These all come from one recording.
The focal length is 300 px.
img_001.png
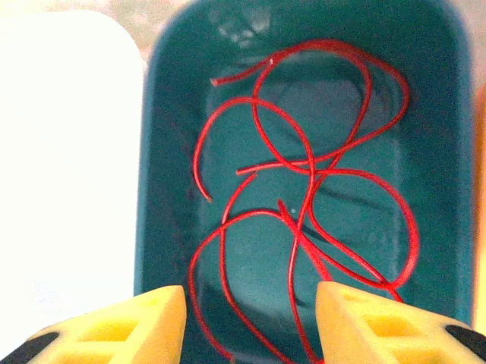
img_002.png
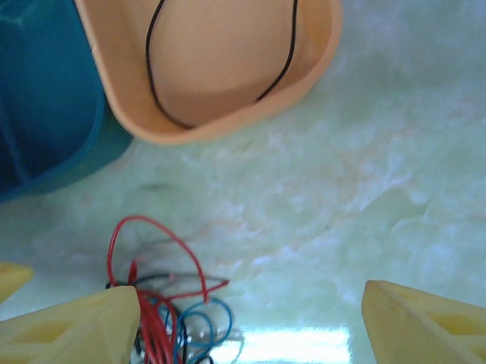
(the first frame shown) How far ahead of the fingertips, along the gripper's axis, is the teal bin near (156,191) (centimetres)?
Roughly 8.9 cm.
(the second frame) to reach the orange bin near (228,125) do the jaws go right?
No.
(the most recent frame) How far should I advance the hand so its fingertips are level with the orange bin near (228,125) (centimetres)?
Roughly 11.9 cm.
